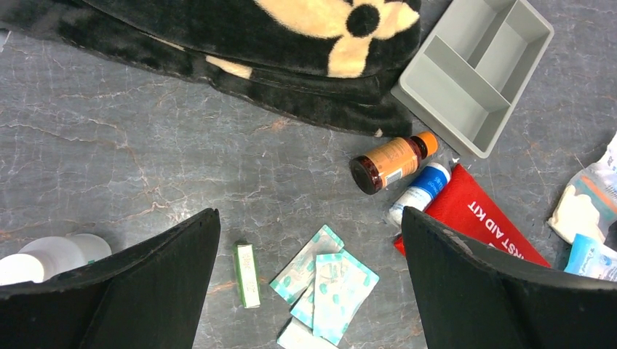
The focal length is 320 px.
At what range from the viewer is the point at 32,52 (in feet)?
0.974

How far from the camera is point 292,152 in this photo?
0.351 meters

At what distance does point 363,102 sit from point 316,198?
0.405 ft

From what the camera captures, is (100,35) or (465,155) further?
(465,155)

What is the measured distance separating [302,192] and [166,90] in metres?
0.178

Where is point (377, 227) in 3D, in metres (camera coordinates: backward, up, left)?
(-0.366, -0.060, -0.074)

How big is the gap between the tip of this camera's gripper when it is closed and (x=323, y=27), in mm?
190

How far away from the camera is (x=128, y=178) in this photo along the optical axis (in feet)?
1.003

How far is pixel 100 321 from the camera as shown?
2.58 inches

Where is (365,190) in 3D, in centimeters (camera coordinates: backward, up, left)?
(-34.8, -1.6, -5.8)

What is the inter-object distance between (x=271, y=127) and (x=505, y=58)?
0.349 meters

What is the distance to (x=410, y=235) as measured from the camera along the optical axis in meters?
0.134

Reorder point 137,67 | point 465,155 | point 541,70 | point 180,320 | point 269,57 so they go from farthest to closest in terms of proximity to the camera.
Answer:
point 541,70
point 465,155
point 137,67
point 269,57
point 180,320

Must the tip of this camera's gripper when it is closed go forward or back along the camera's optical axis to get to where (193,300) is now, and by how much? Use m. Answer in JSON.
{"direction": "back", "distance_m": 0.034}

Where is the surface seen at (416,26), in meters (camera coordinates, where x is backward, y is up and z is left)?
(-0.341, 0.163, -0.113)

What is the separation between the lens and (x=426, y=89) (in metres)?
0.399

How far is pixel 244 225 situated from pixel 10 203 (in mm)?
208

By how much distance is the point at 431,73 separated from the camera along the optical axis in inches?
15.89

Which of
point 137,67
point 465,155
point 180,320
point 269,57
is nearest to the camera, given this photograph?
point 180,320

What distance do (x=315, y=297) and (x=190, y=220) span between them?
24.3cm

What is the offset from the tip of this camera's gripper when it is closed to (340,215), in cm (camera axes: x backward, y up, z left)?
(-20.7, -2.7, -3.2)

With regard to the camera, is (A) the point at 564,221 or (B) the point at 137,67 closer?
(B) the point at 137,67

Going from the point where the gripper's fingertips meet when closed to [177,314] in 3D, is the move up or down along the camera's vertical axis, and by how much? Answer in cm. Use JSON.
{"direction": "down", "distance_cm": 2.7}

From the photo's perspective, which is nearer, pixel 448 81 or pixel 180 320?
pixel 180 320

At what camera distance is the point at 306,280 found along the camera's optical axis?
1.099ft

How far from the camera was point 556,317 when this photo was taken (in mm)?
54

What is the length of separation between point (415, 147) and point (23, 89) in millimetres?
390
